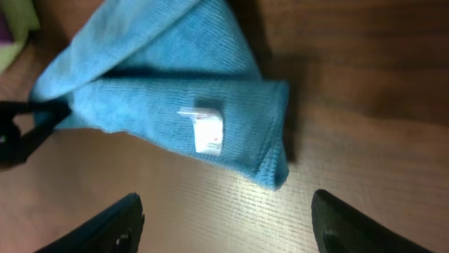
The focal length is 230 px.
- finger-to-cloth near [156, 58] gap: 11 centimeters
